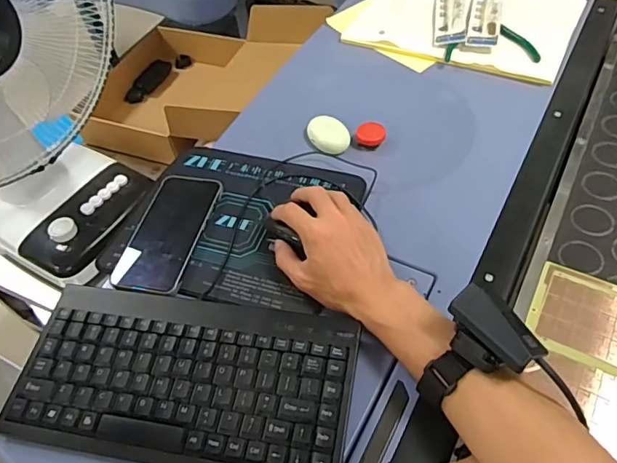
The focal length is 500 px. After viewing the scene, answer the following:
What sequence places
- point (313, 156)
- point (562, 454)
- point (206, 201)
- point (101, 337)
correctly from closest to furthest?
point (562, 454) → point (101, 337) → point (206, 201) → point (313, 156)

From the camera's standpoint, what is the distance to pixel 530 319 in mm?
459

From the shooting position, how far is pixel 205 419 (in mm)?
399

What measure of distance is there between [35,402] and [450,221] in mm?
441

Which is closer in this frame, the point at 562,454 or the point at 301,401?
the point at 562,454

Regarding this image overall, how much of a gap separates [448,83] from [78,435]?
2.026 feet

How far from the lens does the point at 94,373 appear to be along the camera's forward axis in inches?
17.01

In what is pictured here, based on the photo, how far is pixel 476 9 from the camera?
783mm

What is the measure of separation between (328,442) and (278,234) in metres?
0.231

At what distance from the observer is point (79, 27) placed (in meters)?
0.793

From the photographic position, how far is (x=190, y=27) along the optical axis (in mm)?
1499

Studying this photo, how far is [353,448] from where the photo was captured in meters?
0.396

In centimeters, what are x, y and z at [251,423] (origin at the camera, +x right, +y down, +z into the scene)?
(-4.6, 15.5, 39.3)

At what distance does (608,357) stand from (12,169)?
860mm

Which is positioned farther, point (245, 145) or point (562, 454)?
point (245, 145)

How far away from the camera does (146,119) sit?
125.2 centimetres

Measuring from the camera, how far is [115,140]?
3.963 feet

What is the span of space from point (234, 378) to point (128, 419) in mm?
93

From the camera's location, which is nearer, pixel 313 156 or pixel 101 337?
pixel 101 337

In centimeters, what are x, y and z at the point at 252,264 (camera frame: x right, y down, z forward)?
(-6.0, 3.5, 52.4)

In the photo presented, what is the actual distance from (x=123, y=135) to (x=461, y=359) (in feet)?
3.526

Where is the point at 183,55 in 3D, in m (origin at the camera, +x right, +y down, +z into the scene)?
(-0.332, -0.466, 1.331)

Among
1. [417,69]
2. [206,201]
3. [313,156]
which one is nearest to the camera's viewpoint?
[206,201]
